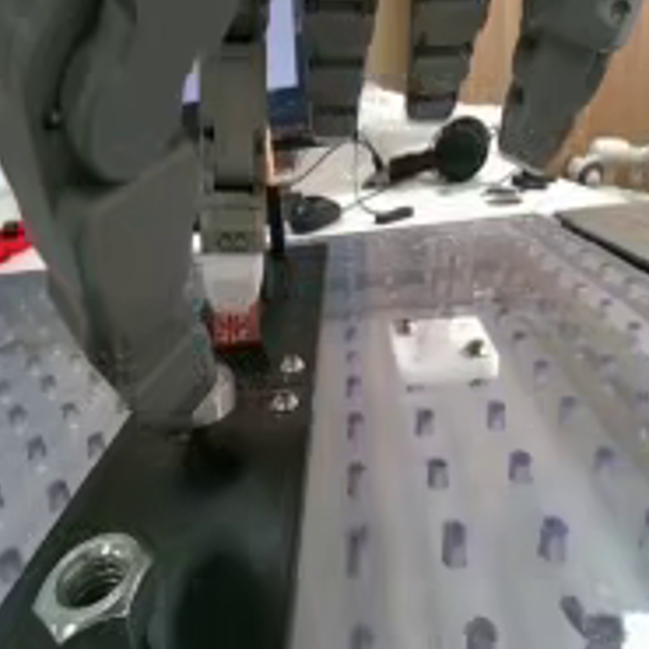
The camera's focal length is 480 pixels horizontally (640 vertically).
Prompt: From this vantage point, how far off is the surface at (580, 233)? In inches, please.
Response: Somewhere near 14 in.

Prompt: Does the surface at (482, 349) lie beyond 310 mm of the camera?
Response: No.

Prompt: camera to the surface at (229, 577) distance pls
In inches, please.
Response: 5 in.

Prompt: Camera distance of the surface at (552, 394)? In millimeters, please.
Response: 178 mm or so.

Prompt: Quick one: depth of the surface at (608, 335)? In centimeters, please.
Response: Roughly 21 cm.

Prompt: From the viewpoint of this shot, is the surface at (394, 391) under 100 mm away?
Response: No.

